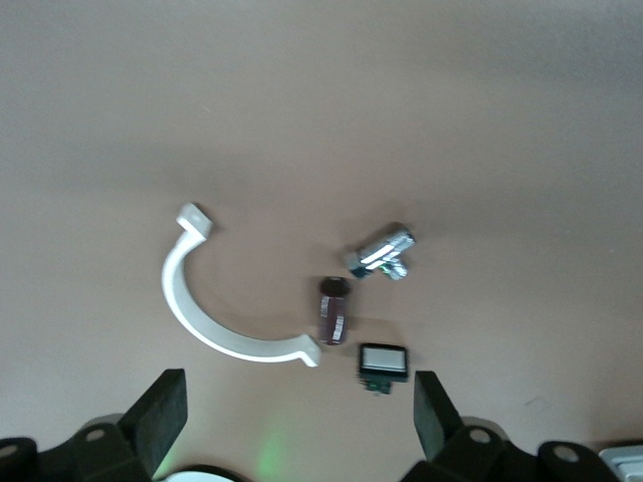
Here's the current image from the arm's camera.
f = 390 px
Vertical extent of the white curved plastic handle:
2.1 cm.
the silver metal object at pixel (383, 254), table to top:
2.3 cm.
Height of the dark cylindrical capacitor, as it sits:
2.8 cm.
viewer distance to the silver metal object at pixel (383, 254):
31.6 cm.
